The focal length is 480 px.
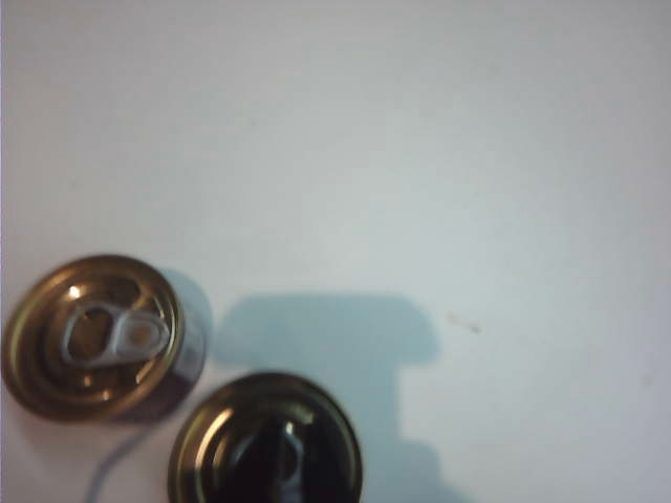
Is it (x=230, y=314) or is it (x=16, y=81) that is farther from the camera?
(x=16, y=81)

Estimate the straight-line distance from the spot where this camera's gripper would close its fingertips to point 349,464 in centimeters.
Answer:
4.5

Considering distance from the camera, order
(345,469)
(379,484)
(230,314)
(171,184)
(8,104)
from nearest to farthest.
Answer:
(345,469) < (379,484) < (230,314) < (171,184) < (8,104)

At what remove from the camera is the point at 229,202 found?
0.21 metres

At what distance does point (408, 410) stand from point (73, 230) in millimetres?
157

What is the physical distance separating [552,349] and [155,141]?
19.3 cm

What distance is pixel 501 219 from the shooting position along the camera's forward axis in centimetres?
20.4

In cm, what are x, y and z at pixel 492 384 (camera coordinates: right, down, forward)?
(5.5, 4.9, 17.6)

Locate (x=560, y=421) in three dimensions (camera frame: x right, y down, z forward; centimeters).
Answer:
(7.8, 6.1, 17.0)

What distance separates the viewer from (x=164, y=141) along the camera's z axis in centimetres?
22.3

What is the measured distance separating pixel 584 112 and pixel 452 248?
9.9cm

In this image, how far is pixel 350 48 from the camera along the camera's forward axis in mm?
246

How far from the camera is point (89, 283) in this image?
0.511ft

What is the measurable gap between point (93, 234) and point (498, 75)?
0.20 meters

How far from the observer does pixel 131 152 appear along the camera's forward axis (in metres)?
0.22

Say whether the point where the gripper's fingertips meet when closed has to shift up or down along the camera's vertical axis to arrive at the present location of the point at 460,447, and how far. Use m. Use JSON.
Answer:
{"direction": "down", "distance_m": 0.032}

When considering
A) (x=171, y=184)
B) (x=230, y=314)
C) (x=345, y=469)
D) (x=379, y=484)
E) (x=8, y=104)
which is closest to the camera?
(x=345, y=469)

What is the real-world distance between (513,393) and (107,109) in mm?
220

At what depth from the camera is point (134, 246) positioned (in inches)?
7.90

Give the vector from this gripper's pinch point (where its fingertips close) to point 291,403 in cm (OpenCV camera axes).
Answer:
(-0.6, 0.8, 4.3)

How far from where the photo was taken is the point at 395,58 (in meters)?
0.24

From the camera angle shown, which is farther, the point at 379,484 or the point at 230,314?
the point at 230,314

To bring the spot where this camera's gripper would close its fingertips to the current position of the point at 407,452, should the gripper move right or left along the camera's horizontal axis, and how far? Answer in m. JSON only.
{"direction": "right", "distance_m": 0.032}

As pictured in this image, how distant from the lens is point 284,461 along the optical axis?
13.3cm

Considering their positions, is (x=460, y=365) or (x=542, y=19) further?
(x=542, y=19)

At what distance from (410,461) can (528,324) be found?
69 millimetres

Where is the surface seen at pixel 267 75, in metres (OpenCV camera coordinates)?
(-0.037, -0.087, 0.239)
